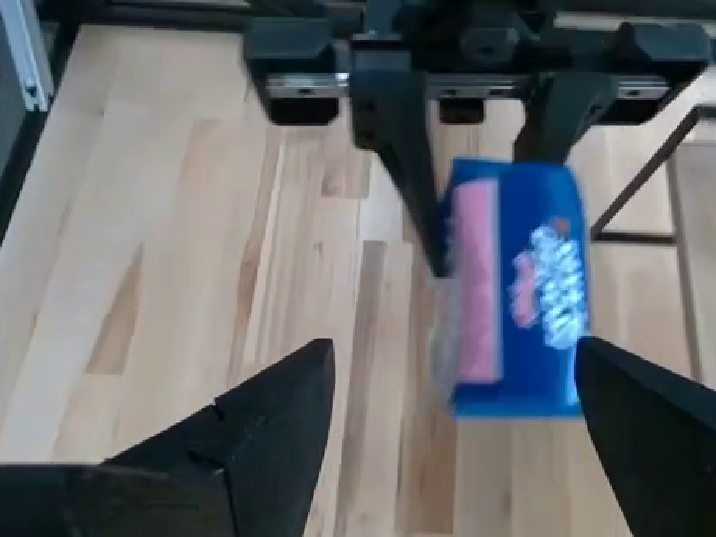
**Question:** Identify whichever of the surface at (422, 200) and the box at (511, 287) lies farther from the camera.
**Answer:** The surface at (422, 200)

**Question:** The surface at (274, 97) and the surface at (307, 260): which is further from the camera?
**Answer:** The surface at (307, 260)

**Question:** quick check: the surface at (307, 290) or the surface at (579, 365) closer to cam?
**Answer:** The surface at (579, 365)

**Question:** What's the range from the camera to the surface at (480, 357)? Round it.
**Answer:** 0.14m

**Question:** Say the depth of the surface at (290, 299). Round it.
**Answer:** 0.44m

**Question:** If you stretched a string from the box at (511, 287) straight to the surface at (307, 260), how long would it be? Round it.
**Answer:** 0.32m

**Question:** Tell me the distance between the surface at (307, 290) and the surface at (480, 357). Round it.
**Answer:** 0.31m

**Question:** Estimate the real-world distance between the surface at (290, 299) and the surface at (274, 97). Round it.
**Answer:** 0.24m

